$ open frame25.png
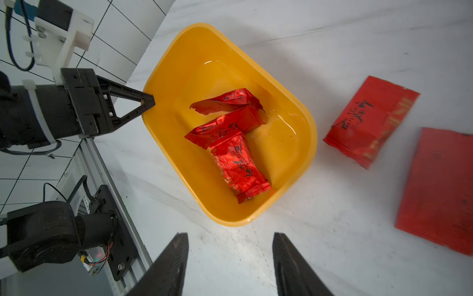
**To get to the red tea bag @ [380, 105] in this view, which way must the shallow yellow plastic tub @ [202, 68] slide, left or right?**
right

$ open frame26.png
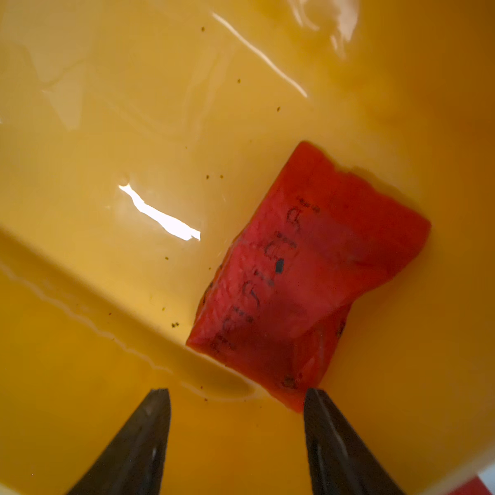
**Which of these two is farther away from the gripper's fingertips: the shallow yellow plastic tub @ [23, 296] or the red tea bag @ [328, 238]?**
the shallow yellow plastic tub

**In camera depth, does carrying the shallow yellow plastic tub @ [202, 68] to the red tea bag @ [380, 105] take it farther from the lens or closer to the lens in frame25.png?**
closer

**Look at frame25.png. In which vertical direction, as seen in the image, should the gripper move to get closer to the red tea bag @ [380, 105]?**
up

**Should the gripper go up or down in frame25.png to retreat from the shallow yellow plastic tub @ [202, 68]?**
down

